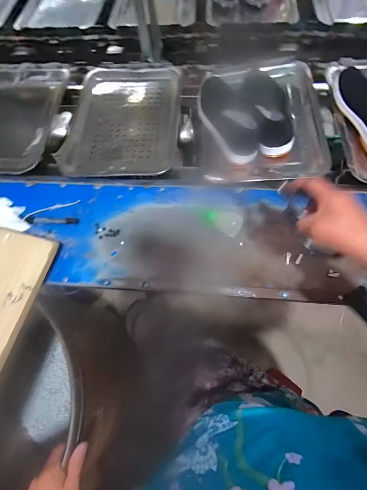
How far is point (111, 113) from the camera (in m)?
0.570
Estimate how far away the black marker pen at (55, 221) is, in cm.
53.1
